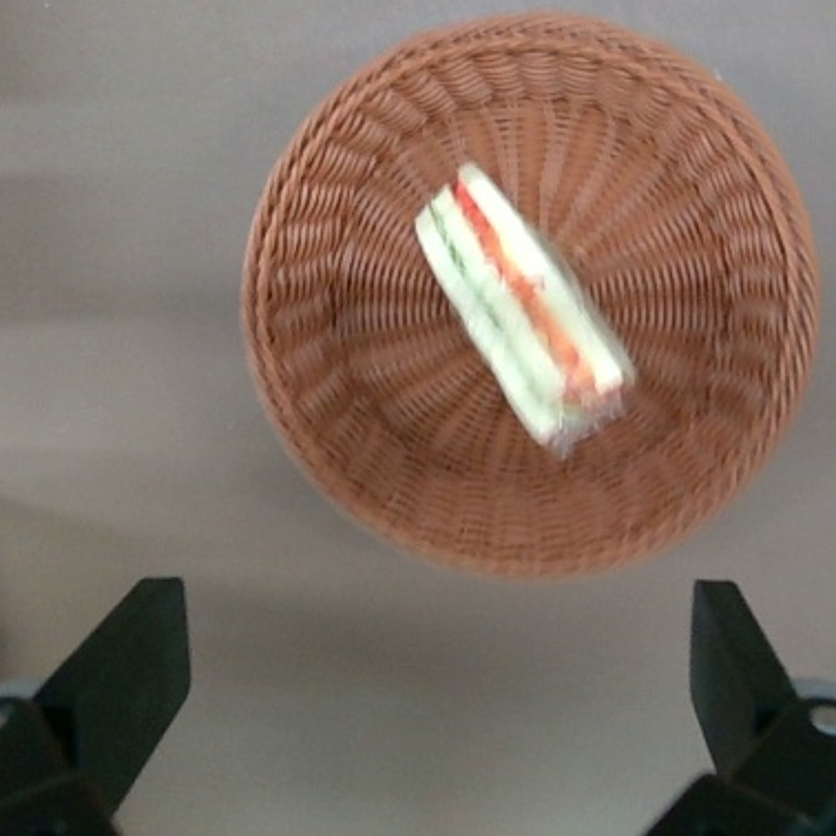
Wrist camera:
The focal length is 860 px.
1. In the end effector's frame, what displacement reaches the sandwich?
Right 0.8 inches; up 0.7 inches; forward 9.3 inches.
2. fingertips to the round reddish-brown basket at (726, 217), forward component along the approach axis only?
12.2 inches.
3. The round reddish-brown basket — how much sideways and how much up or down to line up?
Right 5.1 inches; up 2.2 inches.
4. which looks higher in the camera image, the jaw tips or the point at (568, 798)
The jaw tips.
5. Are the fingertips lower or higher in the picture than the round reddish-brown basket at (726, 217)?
Lower.
